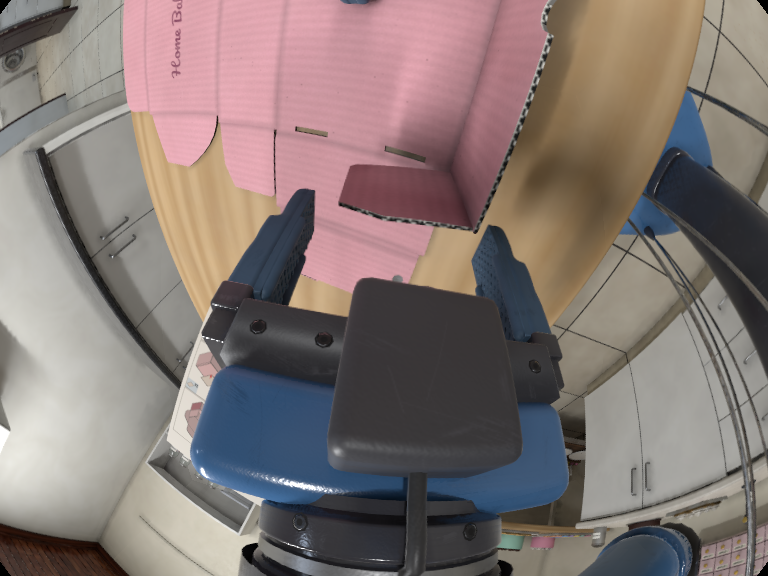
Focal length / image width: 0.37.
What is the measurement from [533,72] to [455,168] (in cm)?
9.8

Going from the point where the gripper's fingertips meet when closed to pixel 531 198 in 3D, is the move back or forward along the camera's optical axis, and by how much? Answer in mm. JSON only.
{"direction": "forward", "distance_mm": 30}

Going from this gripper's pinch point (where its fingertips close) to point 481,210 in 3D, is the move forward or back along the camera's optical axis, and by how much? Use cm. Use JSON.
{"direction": "back", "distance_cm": 2.4}

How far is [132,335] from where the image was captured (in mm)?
810

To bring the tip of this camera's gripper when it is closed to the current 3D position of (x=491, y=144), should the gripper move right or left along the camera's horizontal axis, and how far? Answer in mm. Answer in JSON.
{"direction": "right", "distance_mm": 45}

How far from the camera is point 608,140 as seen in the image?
0.132 metres

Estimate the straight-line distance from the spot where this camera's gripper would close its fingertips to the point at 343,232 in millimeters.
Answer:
120

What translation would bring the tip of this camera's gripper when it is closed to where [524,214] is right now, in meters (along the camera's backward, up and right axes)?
(-0.040, 0.022, 0.099)

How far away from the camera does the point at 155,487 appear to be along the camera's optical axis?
1.298 metres

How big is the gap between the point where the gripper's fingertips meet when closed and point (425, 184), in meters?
0.039

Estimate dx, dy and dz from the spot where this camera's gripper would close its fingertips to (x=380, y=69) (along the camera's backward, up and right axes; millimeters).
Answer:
(-1, 116, -11)

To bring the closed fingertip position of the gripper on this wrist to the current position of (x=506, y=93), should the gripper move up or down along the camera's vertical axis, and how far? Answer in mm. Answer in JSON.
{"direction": "up", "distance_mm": 58}

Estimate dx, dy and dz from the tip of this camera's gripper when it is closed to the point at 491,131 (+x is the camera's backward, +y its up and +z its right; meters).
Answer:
(0.032, 0.045, 0.046)

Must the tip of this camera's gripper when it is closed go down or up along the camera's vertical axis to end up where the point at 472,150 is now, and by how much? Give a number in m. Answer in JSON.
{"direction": "up", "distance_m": 0.046}

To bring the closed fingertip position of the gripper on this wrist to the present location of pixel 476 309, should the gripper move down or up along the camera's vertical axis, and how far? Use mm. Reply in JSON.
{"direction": "down", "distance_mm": 39}

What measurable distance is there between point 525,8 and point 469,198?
0.112m

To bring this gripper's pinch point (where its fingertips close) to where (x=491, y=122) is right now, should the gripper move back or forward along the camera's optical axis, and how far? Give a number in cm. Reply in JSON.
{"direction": "back", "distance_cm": 3.2}

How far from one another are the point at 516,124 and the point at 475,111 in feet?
0.200

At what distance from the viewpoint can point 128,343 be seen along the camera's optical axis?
1.136 meters

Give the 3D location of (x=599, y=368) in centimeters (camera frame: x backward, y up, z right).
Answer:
(-126.6, -46.5, 124.4)
